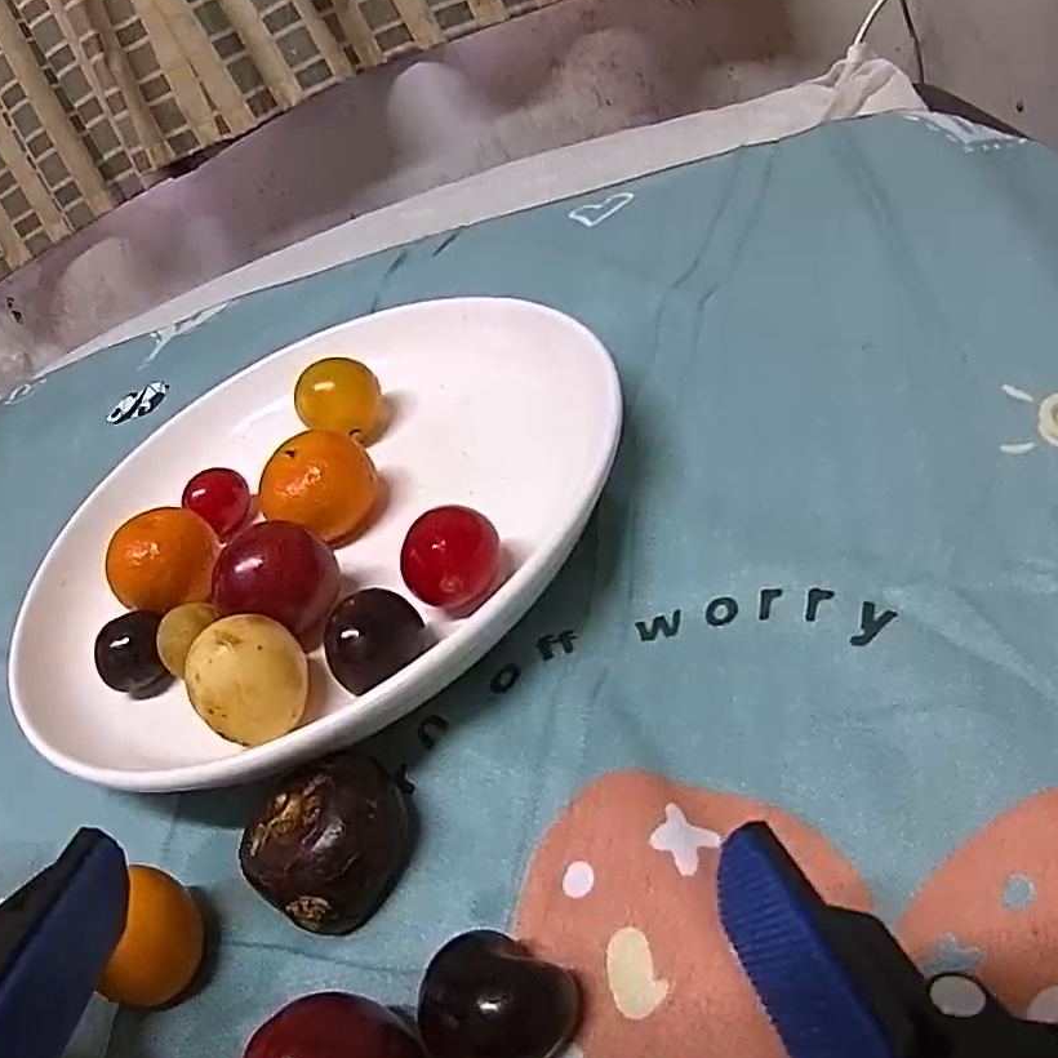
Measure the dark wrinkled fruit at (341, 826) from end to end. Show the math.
Real span ≈ 4.4 cm
Edges: (280, 909), (385, 770)
Span in the image = √((385 - 280)² + (909 - 770)²) = 174 px
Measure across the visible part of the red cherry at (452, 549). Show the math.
Real span ≈ 3.0 cm
Edges: (434, 605), (467, 507)
Span in the image = √((467 - 434)² + (605 - 507)²) = 103 px
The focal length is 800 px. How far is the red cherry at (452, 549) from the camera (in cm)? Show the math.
Depth = focal length × real span / span in the image = 800 × 3.0 / 103 = 23.3 cm
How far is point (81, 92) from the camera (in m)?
0.788
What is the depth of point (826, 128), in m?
0.357
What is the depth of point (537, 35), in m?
0.813
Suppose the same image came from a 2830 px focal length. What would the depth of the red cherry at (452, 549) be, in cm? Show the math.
Depth = focal length × real span / span in the image = 2830 × 3.0 / 103 = 82.4 cm
